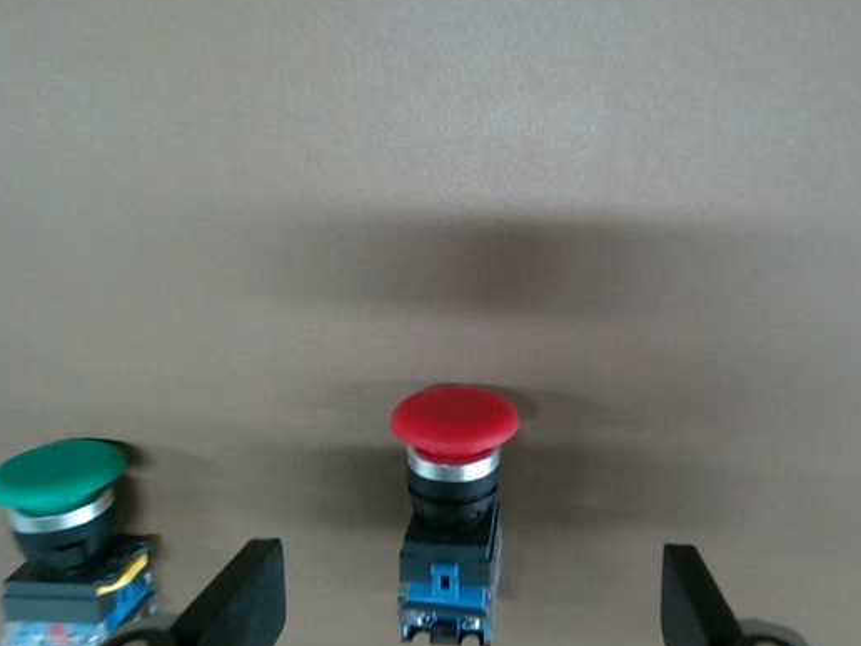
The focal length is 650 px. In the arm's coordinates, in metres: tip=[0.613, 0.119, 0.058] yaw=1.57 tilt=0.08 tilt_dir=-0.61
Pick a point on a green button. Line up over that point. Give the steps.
Green button: pixel (52, 479)
Where the gripper would land: (490, 499)
Offset right in the picture ≈ -0.142 m
Offset up in the picture ≈ 0.003 m
Picture right, in the arm's axes = (cos(yaw), sin(yaw)) = (cos(1.57), sin(1.57)) = (0.001, 1.000)
Picture up, in the arm's axes = (-sin(yaw), cos(yaw)) = (-1.000, 0.001)
Move = offset right × picture right + offset up × picture up = -0.142 × (0.001, 1.000) + 0.003 × (-1.000, 0.001) = (-0.003, -0.142) m
New position = tip + move = (0.613, 0.119) + (-0.003, -0.142) = (0.610, -0.023) m
Distance to move = √((-0.003)² + (-0.142)²) = 0.142 m
Lined up before the move (within 0.02 m)? 0.142 ≥ 0.02, so no
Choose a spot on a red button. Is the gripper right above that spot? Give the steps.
Red button: pixel (453, 423)
Where the gripper would land: (490, 499)
Offset right in the picture ≈ -0.011 m
Offset up in the picture ≈ 0.025 m
Picture right, in the arm's axes = (cos(yaw), sin(yaw)) = (cos(1.57), sin(1.57)) = (0.001, 1.000)
Picture up, in the arm's axes = (-sin(yaw), cos(yaw)) = (-1.000, 0.001)
Move = offset right × picture right + offset up × picture up = -0.011 × (0.001, 1.000) + 0.025 × (-1.000, 0.001) = (-0.025, -0.011) m
New position = tip + move = (0.613, 0.119) + (-0.025, -0.011) = (0.588, 0.108) m
Distance to move = √((-0.025)² + (-0.011)²) = 0.027 m
Lined up (within 0.02 m)? 0.027 ≥ 0.02, so no
